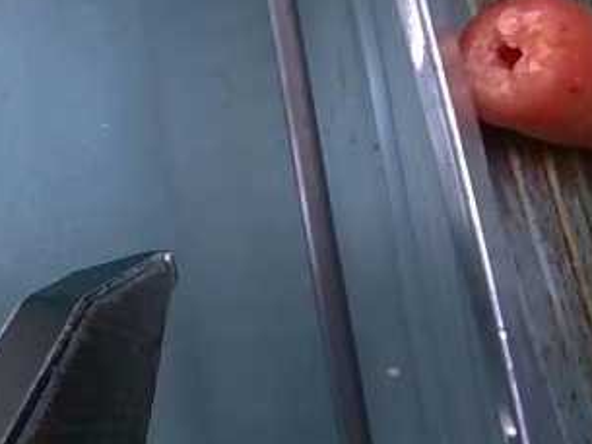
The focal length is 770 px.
Q1. Looking at this photo, what's the depth of the sausage tray at column 563, row 274?
A1. I'd estimate 5.6 in.

Q2. How far is pixel column 2, row 380 from where the picture was taken?
A2. The camera is 2.7 in from pixel column 2, row 380.

Q3. What depth does the camera see pixel column 142, row 307 at?
A3. Its depth is about 3.5 in.

Q4. Estimate, in the real 3D scene, the distance from pixel column 2, row 380 to the sausage tray at column 563, row 274.
A4. That's roughly 4.2 in.

Q5. Please compute the straight-line distance between pixel column 142, row 307 and pixel column 109, row 365.
A5. Looks like 0.4 in.

